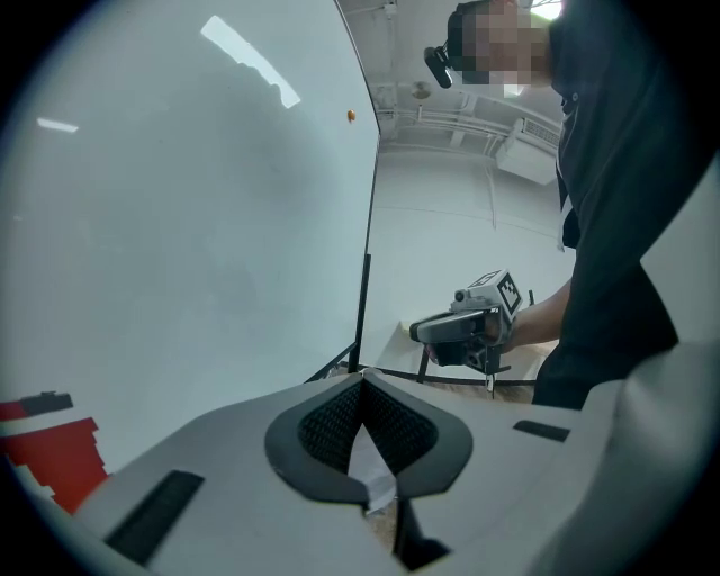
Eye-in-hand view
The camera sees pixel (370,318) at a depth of 2.10 m.
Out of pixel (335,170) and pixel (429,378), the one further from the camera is pixel (429,378).
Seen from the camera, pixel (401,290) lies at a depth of 2.04 m.
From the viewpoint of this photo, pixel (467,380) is 1.82 m away.
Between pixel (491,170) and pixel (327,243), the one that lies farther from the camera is pixel (491,170).
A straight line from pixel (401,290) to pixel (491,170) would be 2.20 m long.
